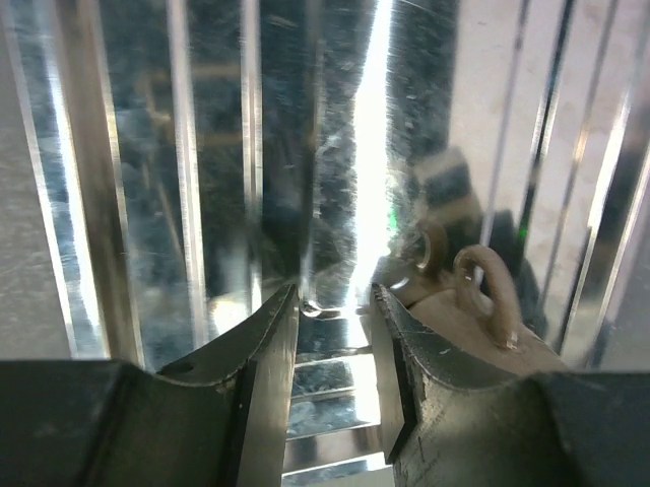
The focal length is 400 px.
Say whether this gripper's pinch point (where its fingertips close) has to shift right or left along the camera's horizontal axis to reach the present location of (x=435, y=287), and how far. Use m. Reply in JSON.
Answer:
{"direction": "right", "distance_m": 0.048}

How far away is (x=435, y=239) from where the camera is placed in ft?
0.582

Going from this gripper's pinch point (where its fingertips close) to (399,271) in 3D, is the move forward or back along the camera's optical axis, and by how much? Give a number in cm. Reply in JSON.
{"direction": "forward", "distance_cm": 2.8}

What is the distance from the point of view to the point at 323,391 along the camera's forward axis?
0.188 metres

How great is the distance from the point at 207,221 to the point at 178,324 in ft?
0.143

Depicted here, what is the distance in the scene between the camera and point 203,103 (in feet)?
0.437

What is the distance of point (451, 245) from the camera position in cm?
18.1

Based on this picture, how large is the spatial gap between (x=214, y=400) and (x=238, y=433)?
0.017m

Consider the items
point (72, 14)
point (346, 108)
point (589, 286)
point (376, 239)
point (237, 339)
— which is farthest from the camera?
point (589, 286)

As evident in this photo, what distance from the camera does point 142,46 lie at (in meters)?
0.123

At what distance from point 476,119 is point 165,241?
5.23 inches

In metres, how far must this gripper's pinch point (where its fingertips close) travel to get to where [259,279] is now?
0.032

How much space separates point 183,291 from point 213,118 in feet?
0.216

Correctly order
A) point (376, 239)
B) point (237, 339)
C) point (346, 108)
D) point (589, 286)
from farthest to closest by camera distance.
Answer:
point (589, 286)
point (376, 239)
point (346, 108)
point (237, 339)

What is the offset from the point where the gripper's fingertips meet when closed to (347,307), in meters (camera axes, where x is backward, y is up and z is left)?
(-0.027, -0.009, -0.007)

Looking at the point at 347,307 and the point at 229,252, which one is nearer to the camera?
the point at 229,252

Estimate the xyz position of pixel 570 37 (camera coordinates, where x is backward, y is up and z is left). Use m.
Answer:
(-0.164, 0.087, -0.100)

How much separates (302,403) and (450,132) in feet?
0.454

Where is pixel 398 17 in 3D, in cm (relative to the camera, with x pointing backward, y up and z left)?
(-14.2, 8.2, -2.5)

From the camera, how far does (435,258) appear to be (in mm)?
181

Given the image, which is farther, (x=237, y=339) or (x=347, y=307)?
(x=347, y=307)

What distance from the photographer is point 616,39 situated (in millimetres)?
170

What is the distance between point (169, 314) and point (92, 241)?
1.52 inches

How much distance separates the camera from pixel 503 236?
0.188 m

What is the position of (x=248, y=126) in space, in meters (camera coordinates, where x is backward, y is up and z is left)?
(-0.140, 0.042, 0.029)

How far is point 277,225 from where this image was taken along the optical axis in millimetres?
155

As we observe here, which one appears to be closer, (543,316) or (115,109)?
(115,109)
